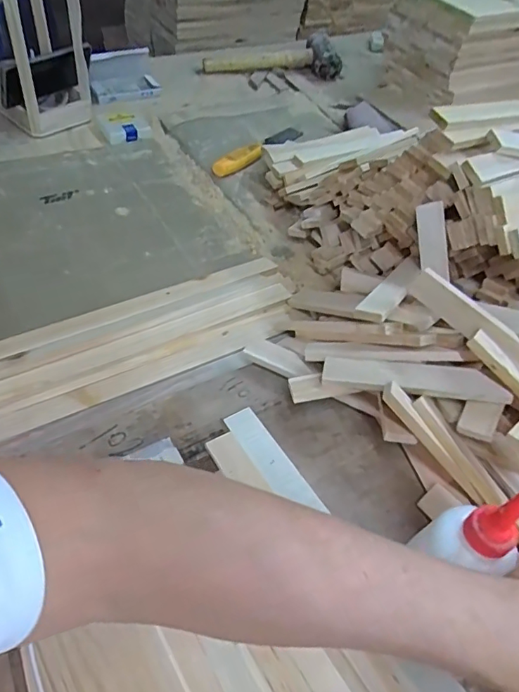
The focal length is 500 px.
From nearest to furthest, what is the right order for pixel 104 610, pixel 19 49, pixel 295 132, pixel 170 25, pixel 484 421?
pixel 104 610
pixel 484 421
pixel 19 49
pixel 295 132
pixel 170 25

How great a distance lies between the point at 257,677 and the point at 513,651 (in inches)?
6.59

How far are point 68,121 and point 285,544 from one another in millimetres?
861

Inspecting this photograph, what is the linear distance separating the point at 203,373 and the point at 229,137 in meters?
0.497

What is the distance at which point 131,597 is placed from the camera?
0.654 feet

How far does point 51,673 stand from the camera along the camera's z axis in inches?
12.42

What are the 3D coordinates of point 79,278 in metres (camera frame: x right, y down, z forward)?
(-0.229, -0.086, 0.637)

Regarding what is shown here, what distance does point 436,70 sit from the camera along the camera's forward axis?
3.063 ft

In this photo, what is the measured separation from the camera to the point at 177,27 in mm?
1443

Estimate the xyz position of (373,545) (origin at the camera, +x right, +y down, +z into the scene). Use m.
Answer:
(0.055, 0.096, 0.242)

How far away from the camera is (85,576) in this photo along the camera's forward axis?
193 mm

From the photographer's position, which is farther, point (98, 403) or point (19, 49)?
point (19, 49)

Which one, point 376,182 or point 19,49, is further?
point 19,49

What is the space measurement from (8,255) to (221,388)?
1.246 feet

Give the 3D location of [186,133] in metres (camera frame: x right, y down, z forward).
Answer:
(-0.126, -0.369, 0.870)

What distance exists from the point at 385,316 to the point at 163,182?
1.597 ft

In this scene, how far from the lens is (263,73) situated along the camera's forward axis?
1.047 m

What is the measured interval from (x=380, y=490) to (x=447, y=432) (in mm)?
80

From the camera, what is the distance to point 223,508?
21.8 cm

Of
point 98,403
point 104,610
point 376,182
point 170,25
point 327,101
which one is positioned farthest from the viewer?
point 170,25

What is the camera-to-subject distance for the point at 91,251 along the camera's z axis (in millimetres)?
663

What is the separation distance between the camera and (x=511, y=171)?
1.621 ft

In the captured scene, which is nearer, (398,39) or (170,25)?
(398,39)
